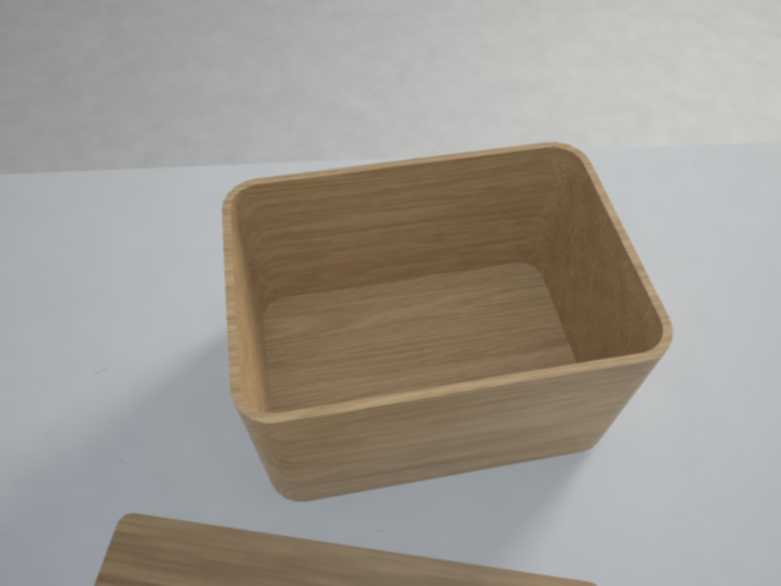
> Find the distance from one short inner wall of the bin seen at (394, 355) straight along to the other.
Roughly 8.4 in.
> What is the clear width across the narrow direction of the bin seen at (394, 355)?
Roughly 5.8 in.
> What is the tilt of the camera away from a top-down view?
Roughly 34 degrees.
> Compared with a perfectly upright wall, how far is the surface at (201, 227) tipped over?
Roughly 90 degrees.
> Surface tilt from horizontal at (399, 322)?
Roughly 0 degrees.
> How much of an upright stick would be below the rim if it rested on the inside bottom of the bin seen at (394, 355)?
Roughly 4.7 in.
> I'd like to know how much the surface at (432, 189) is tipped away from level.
Roughly 90 degrees.
